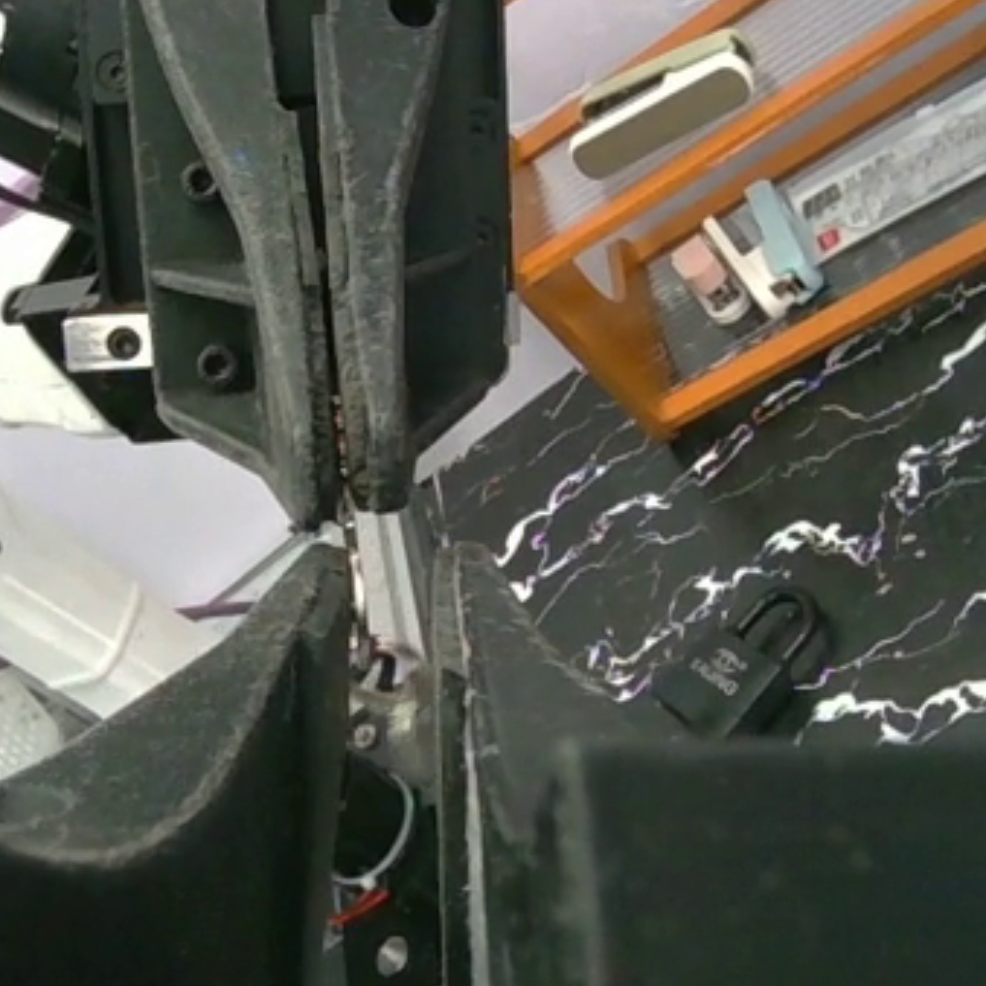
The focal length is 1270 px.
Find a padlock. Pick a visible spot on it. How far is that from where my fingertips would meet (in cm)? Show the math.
Where the fingertips would meet: at (386, 567), depth: about 14.9 cm
Padlock: at (719, 687), depth: about 59.8 cm
Forward = object depth - fingertip depth = 59.8 - 14.9 = 44.9 cm
Right of the fingertips: about 13.4 cm
Down from the fingertips: about 11.1 cm
Straight-line distance = sqrt(forward^2 + right^2 + down^2) = sqrt(44.9^2 + 13.4^2 + 11.1^2) = 48.2 cm
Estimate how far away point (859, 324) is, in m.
0.700
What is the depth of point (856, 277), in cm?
71.6
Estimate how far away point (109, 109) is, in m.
0.215
